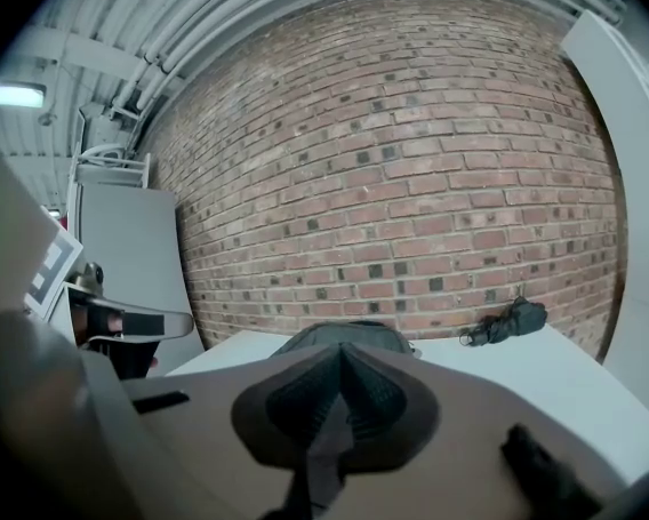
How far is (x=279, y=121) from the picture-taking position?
0.56 m

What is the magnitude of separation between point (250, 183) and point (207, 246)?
40.7 cm

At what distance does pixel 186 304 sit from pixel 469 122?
4.813 feet

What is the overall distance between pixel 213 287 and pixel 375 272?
80.3cm

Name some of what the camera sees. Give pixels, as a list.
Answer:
- dark strap [318, 463]

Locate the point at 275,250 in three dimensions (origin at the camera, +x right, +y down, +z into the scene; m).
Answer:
(-0.181, -0.034, 0.637)

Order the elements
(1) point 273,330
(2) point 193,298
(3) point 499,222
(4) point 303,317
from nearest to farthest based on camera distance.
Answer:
(3) point 499,222
(4) point 303,317
(1) point 273,330
(2) point 193,298

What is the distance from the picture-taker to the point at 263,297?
0.69 metres

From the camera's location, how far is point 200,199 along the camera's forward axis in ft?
2.57

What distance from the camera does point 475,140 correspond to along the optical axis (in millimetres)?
341

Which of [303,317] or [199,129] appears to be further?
[199,129]

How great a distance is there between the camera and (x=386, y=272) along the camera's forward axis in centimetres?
50.2

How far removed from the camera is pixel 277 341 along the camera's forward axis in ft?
2.12

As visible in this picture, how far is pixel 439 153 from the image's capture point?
0.39 m

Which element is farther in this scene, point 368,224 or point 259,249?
point 259,249

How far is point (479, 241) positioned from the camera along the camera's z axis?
38.7 centimetres

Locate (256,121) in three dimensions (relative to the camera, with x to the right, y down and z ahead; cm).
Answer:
(-30.1, -58.5, 60.3)

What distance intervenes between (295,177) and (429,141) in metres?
0.45
